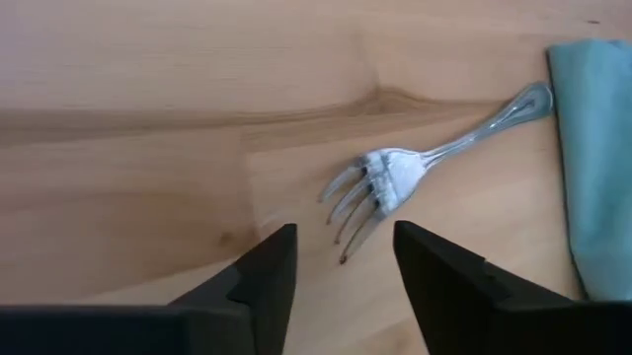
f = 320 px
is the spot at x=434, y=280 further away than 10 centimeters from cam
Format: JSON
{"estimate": false}
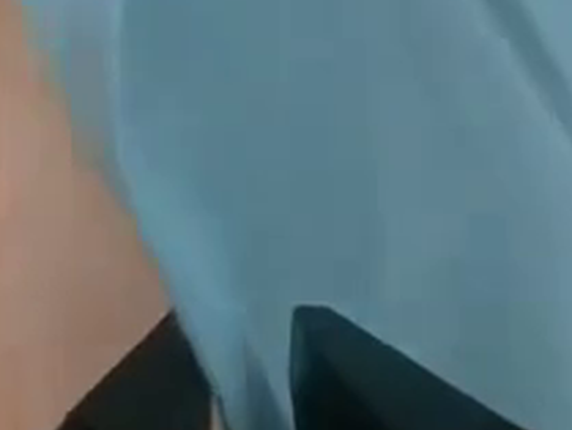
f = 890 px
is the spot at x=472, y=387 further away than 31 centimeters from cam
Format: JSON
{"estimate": false}
